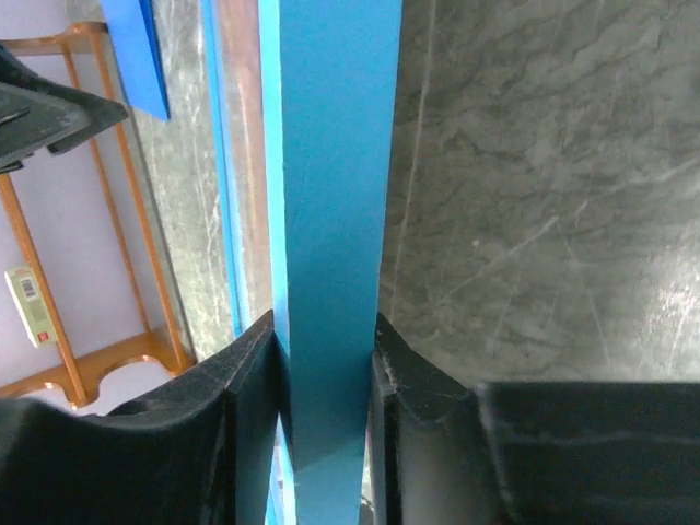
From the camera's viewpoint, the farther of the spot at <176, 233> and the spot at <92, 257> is the spot at <92, 257>.
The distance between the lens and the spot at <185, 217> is 56.8 centimeters.
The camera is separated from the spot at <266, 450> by 10.7 centimeters.
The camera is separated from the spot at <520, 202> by 21.7 centimeters.
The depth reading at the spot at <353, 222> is 10.2 centimeters.
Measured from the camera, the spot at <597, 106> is 18.0 centimeters away.
